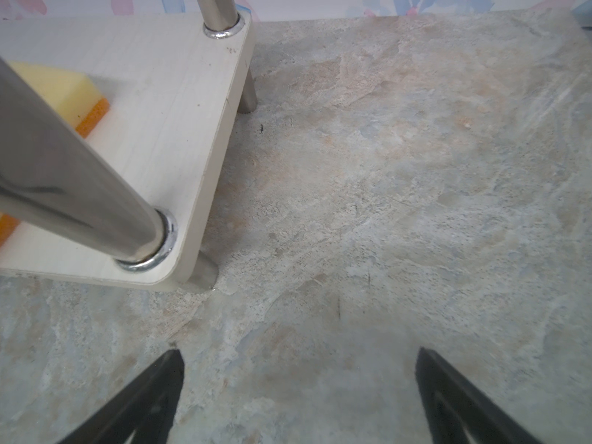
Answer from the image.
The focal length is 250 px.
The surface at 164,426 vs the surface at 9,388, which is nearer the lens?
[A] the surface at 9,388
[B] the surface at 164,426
[B]
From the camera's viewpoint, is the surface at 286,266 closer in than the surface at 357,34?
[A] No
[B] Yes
[B]
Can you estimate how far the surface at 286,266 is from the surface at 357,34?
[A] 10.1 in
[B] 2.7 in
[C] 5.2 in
[A]
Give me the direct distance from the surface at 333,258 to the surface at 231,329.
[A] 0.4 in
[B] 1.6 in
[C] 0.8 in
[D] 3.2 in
[D]
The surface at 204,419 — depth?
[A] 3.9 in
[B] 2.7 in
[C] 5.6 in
[C]
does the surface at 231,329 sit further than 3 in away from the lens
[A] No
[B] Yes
[B]
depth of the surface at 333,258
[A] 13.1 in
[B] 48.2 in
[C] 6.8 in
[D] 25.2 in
[C]
